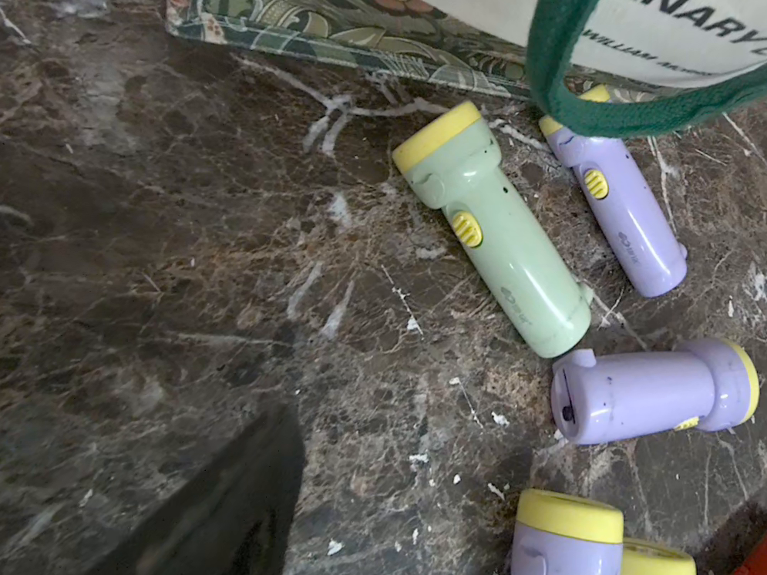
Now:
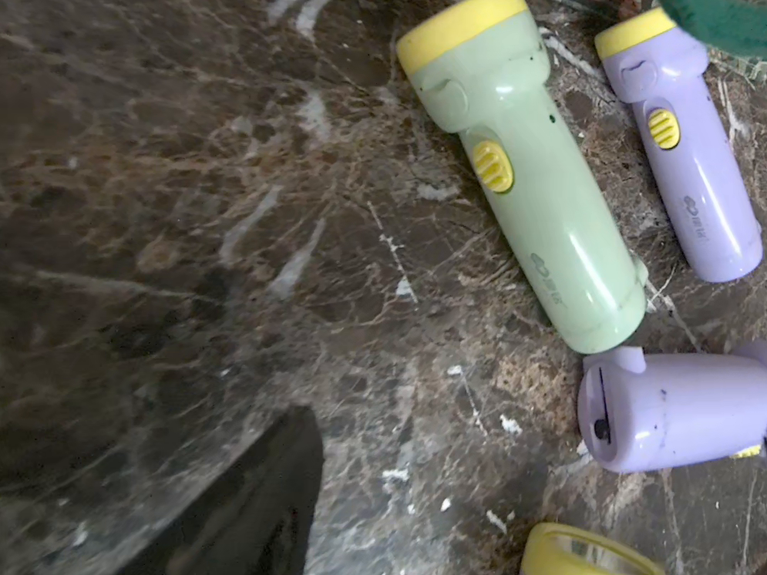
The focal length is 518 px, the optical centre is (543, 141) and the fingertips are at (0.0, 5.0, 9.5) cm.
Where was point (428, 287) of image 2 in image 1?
[429, 322]
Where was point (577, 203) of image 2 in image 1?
[530, 249]
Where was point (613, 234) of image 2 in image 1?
[561, 268]
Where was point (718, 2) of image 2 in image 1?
[594, 110]
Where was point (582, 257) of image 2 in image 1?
[536, 286]
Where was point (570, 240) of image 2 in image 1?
[527, 275]
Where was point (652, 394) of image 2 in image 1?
[600, 380]
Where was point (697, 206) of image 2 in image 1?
[629, 239]
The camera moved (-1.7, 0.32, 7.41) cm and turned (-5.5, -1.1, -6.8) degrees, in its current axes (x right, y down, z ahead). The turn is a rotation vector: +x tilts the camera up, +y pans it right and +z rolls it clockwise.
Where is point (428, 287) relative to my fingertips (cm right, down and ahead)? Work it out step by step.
Match in image 1: (429, 322)
Lens distortion: small, but non-square pixels can throw off triangulation
Depth ≈ 17.3 cm
Right of the camera ≈ -3.8 cm
Down from the camera ≈ 4.6 cm
From the fingertips = (right, down, depth) − fingertips = (-3.8, 4.6, 17.3) − (0.0, 5.0, 9.5) = (-3.8, -0.4, 7.8) cm
Would the fingertips close on that exact spot? no
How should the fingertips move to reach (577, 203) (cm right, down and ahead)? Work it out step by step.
Match in image 1: (530, 249)
Lens distortion: small
Without the rotation = (530, 249) rotated by (5.5, 1.1, 6.8) degrees = (530, 196)
Shift in x = 530 − 577 = -47 px
Pixels from centre = 530 − 543 = -13 px
Depth = (focal length × move right − pixels from centre × move ahead) / shift = (518 × (-1.7) − (-13) × 7.41) / (-47) = (-880.6 − (-96.33)) / (-47) = -784.27 / (-47) = 16.7 cm
Right of the camera = (x − centre x) × depth / focal length = (577 − 543) × 16.7 / 518 = 1.1 cm
Down from the camera = (y − centre y) × depth / focal length = (203 − 141) × 16.7 / 518 = 2.0 cm
From the fingertips = (right, down, depth) − fingertips = (1.1, 2.0, 16.7) − (0.0, 5.0, 9.5) = (1.1, -3.0, 7.2) cm
Would the fingertips close on that exact spot? no
